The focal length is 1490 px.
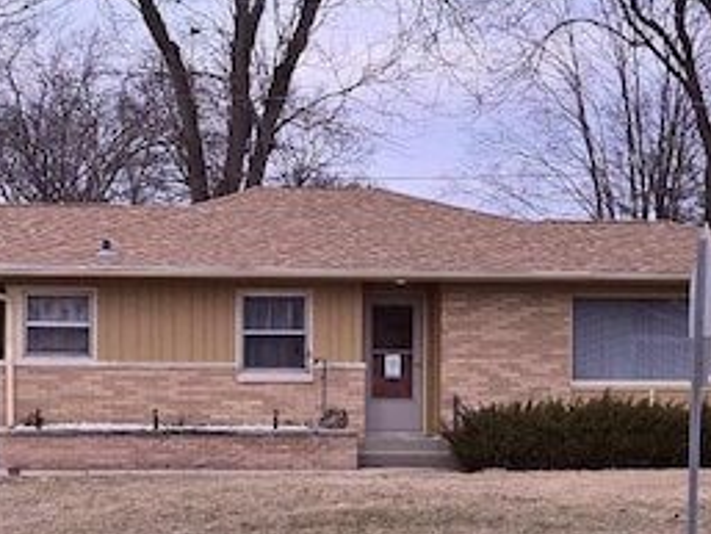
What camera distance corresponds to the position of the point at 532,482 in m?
18.6

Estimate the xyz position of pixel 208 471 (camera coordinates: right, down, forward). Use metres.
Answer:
(-1.97, 2.77, 20.02)

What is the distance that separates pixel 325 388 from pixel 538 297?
3704 mm

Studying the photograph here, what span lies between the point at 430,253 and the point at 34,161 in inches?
860

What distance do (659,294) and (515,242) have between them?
2.35 meters

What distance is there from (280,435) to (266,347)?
190 centimetres

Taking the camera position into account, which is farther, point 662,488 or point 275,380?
point 275,380

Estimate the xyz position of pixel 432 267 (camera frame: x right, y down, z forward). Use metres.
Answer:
(1.12, 0.01, 22.33)

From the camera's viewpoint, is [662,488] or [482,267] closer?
[662,488]

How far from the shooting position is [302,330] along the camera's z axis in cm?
2226

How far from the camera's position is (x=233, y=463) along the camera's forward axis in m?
20.4

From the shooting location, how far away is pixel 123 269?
2114cm

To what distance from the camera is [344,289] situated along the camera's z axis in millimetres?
22432

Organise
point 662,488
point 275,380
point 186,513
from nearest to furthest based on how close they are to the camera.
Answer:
point 186,513, point 662,488, point 275,380

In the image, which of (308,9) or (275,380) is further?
(308,9)

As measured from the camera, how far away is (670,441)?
21.7 metres

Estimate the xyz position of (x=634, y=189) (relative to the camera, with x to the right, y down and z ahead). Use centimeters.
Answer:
(897, -245, 5047)

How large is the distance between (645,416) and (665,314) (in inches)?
106

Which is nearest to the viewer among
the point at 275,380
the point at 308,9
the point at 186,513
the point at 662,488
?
the point at 186,513

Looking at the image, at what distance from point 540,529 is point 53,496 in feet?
17.5

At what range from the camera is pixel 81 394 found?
21065mm

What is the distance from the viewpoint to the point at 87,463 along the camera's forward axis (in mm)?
19974

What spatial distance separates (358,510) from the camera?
50.5ft
